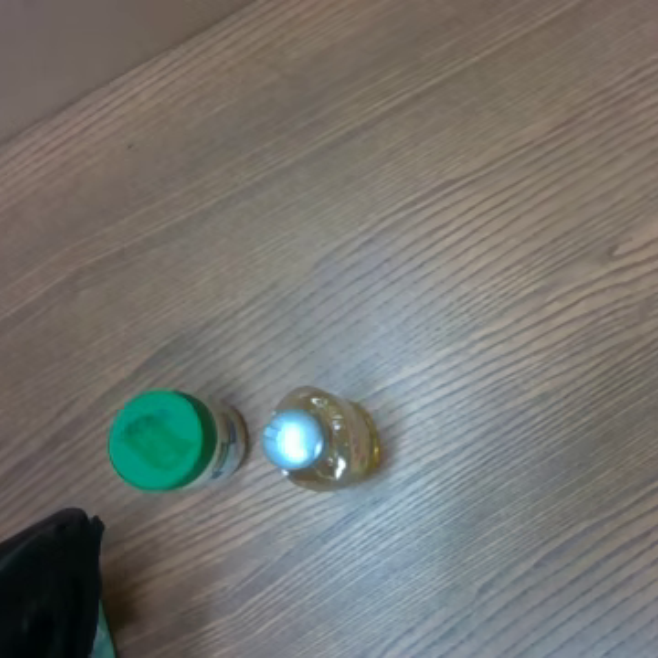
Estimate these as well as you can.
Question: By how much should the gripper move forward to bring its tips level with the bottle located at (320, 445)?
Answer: 0.230 metres

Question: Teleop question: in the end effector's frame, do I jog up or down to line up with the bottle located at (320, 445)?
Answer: Down

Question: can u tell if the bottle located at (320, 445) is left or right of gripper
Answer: Left

